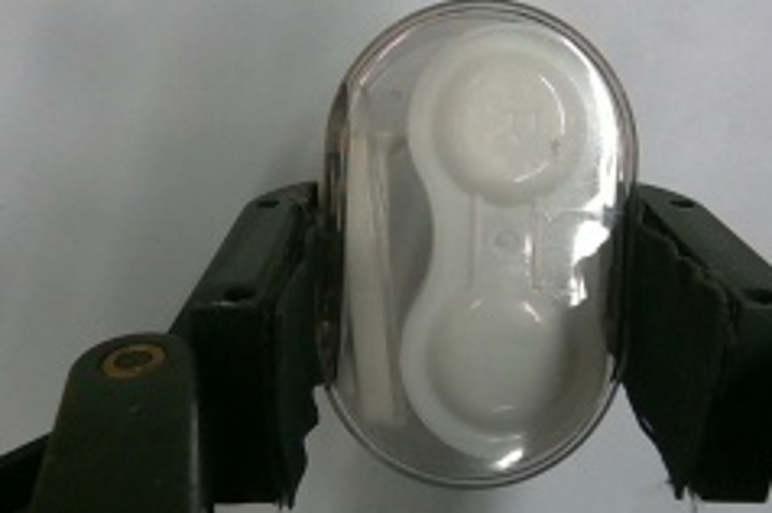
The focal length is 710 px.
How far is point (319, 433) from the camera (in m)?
0.139
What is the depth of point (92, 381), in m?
0.066
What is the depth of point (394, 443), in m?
0.082
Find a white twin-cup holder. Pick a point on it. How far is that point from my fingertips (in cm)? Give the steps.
Where the fingertips would meet: pixel (462, 264), depth: about 11.4 cm
White twin-cup holder: pixel (481, 144), depth: about 7.7 cm
Ahead = object depth - fingertip depth = 7.7 - 11.4 = -3.7 cm
Right of the fingertips: about -0.1 cm
Down from the fingertips: about -1.5 cm
Distance = sqrt(ahead^2 + right^2 + down^2) = sqrt((-3.7)^2 + (-0.1)^2 + (-1.5)^2) = 4.0 cm
